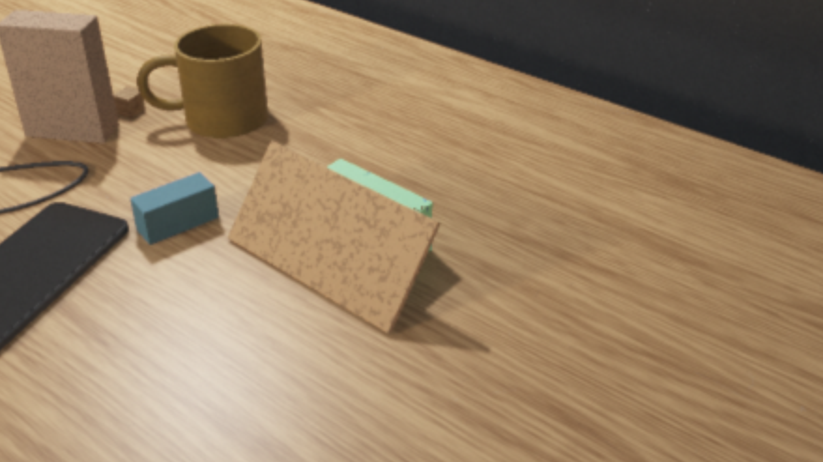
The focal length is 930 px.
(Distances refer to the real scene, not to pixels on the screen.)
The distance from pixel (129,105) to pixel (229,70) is 4.7 in.
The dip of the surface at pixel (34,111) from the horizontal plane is 90 degrees.
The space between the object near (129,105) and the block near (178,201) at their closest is 6.4 in.
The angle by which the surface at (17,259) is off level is 0 degrees.
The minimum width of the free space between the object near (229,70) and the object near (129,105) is 1.0 in.
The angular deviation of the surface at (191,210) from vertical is 0 degrees.
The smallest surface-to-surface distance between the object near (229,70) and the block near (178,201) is 3.9 in.
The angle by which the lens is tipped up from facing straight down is 53 degrees.
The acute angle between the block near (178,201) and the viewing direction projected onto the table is 52 degrees.
